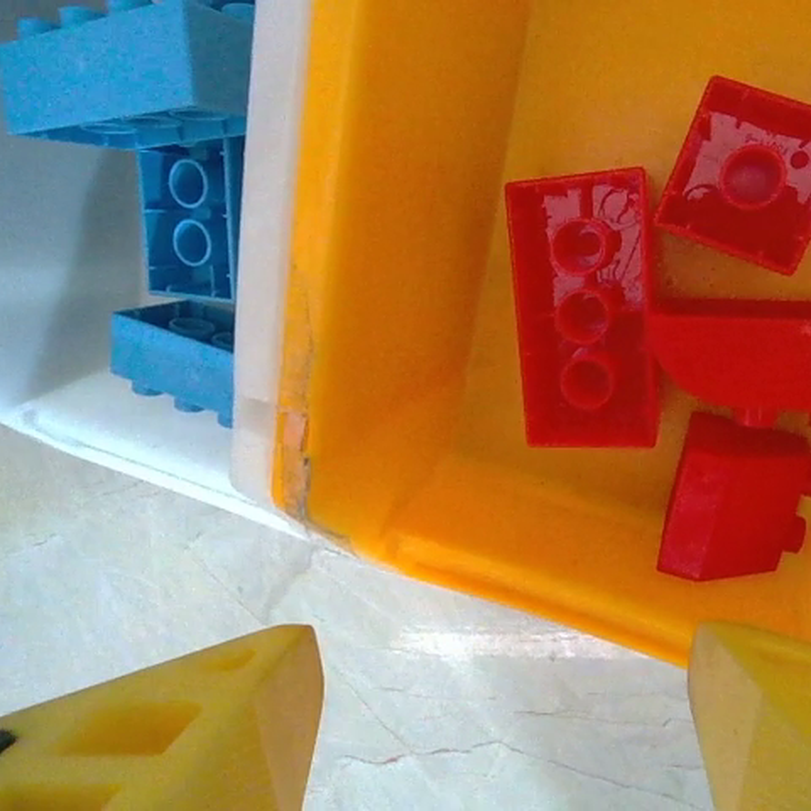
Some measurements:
1. Poking the white bin at pixel <10, 254> so it moves away from the image's vertical centre line: right or left side?
Right.
2. If the white bin at pixel <10, 254> were pushed to the left in the image, would it end up nearer the photo's centre?
No.
